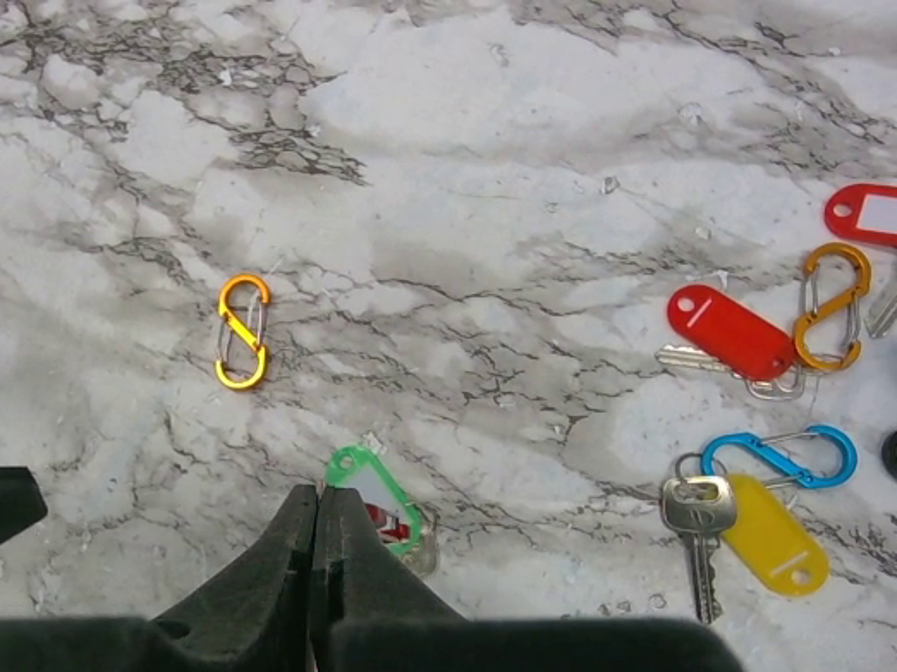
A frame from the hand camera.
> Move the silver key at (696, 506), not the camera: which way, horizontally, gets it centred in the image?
left
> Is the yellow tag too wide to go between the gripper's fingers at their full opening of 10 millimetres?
yes
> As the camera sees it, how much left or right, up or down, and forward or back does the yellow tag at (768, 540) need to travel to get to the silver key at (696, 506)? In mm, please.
22 millimetres to the left, then 11 millimetres up, then 7 millimetres forward
